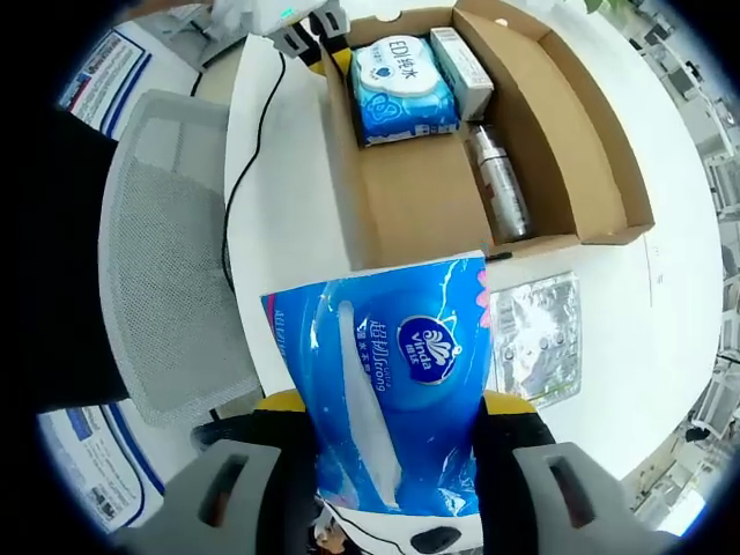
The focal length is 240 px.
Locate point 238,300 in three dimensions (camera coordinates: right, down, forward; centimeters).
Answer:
(-17.9, 2.1, 24.9)

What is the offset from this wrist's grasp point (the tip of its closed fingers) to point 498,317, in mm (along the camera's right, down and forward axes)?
(97, -21, 96)

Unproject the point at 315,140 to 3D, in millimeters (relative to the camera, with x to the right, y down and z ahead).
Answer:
(-85, -162, 234)

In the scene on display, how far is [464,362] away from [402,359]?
0.02 meters

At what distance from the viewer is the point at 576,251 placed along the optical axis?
0.21 meters

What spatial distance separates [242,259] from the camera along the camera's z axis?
247mm

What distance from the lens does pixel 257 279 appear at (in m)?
0.24

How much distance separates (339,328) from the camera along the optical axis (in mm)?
74

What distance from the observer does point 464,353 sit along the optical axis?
71 millimetres

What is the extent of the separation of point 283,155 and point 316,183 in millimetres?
63

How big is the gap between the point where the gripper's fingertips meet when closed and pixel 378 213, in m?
0.16

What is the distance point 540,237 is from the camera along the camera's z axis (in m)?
0.17

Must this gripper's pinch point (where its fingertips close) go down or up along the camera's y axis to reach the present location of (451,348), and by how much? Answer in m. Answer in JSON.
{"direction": "up", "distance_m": 0.035}

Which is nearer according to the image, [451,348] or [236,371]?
[451,348]

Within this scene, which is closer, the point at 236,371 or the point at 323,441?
the point at 323,441

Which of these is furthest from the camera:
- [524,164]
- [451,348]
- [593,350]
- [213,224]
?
[213,224]

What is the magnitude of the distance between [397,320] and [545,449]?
0.06 metres

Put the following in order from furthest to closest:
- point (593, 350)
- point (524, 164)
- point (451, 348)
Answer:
1. point (593, 350)
2. point (524, 164)
3. point (451, 348)

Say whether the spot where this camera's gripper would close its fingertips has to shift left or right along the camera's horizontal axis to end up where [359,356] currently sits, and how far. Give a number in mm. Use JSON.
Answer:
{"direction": "left", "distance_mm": 21}

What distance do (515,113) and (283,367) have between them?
1.132 ft

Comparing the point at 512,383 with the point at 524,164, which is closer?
the point at 524,164

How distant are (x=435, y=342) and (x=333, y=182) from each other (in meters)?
0.22

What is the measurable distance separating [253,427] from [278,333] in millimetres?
38

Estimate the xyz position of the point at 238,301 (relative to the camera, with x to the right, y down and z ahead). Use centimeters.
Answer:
(-17.9, 2.2, 24.9)

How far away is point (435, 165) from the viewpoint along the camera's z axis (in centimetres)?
22.3

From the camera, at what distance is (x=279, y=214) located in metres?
0.24

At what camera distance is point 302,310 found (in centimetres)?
7.6
